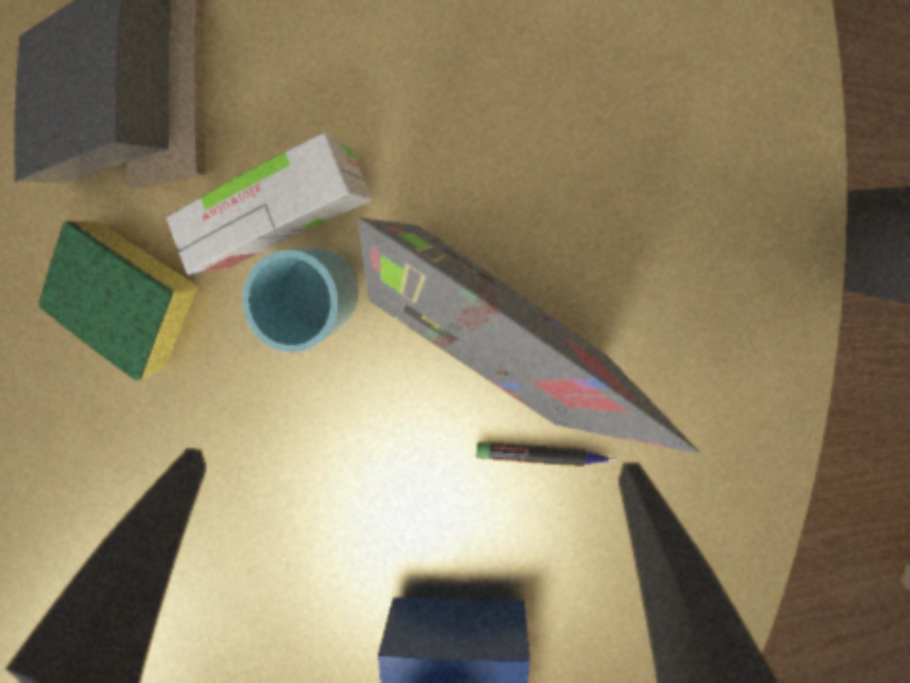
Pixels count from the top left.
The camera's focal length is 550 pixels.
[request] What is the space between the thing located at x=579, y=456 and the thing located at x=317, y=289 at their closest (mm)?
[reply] ~103 millimetres
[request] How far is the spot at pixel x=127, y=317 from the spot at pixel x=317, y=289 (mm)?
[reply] ~117 millimetres
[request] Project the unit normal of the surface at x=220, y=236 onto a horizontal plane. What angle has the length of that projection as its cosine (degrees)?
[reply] ~90 deg
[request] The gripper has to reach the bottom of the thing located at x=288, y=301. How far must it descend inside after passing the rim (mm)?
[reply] ~47 millimetres
